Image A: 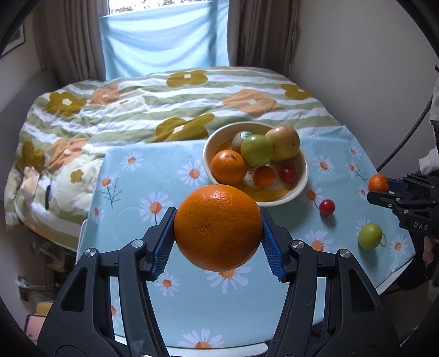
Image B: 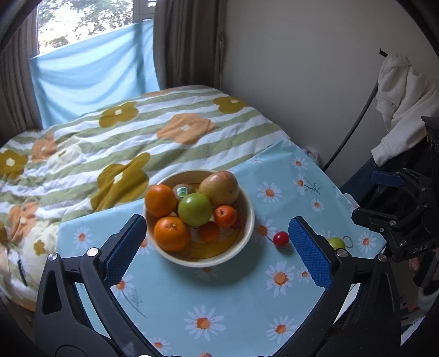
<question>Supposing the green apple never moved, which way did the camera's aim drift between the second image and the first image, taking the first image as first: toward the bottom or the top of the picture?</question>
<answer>the top</answer>
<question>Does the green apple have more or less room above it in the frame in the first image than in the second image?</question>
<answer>less</answer>
